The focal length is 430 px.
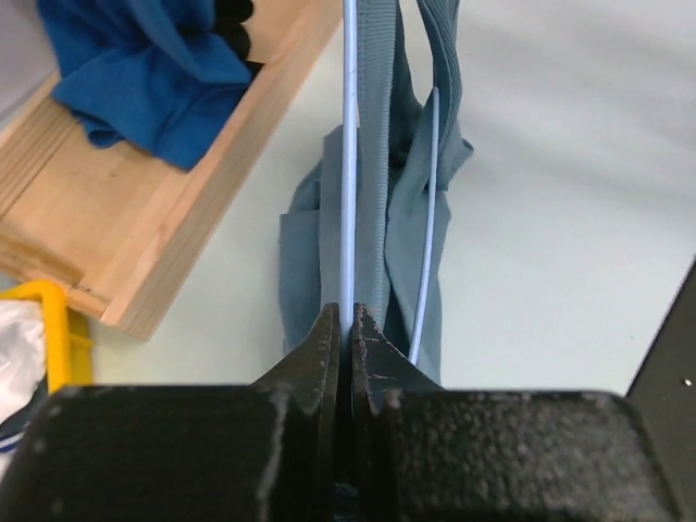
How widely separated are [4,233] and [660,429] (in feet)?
1.72

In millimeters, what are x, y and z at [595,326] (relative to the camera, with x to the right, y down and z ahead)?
(204, 52, 354)

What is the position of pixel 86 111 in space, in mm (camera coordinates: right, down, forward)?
(-275, -158, 435)

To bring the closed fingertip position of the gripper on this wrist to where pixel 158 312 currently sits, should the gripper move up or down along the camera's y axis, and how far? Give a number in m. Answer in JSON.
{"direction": "down", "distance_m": 0.026}

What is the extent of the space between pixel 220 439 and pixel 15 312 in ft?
1.26

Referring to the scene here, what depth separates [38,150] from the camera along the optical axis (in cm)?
45.5

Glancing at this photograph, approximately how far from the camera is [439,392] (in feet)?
0.12

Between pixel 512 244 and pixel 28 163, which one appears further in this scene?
pixel 28 163

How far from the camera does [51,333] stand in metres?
0.33

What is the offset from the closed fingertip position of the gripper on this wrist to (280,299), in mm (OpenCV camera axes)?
(-61, 13, 222)

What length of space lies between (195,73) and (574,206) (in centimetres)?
36.5

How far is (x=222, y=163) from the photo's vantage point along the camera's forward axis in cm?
39.5

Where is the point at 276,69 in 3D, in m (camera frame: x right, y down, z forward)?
(-0.076, -0.198, 0.428)

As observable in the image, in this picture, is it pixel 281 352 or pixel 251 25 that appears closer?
pixel 281 352

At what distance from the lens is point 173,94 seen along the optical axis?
432mm

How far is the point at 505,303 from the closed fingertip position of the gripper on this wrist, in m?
0.26

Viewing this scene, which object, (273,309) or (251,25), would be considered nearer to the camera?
(273,309)

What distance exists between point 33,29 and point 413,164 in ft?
1.76

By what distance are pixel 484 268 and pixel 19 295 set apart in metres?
0.39

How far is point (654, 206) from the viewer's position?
0.39m

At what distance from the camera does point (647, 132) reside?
42.1 centimetres

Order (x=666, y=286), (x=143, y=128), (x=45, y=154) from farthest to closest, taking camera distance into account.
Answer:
(x=45, y=154) > (x=143, y=128) > (x=666, y=286)

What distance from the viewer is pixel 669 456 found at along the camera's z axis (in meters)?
0.31

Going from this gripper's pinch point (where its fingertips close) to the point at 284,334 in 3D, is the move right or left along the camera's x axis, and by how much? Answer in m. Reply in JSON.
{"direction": "left", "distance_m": 0.057}

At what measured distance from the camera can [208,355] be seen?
37.3 centimetres

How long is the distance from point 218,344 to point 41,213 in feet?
0.82

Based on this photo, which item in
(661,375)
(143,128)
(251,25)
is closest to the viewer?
(661,375)
